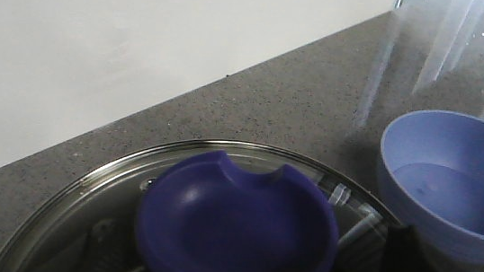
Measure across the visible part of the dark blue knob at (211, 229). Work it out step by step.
Physical size ≈ 6.0 cm
Endpoints: (138, 214), (335, 257)
Size in the image = √((335 - 138)² + (257 - 214)²) = 202 px
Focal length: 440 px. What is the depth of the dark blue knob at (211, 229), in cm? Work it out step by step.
Distance = focal length × physical size / size in the image = 440 × 6.0 / 202 = 13.1 cm
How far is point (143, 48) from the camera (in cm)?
42.0
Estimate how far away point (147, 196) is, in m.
0.140
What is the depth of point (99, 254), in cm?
9.1
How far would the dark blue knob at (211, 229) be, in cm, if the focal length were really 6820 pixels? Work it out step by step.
Distance = focal length × physical size / size in the image = 6820 × 6.0 / 202 = 202.6 cm
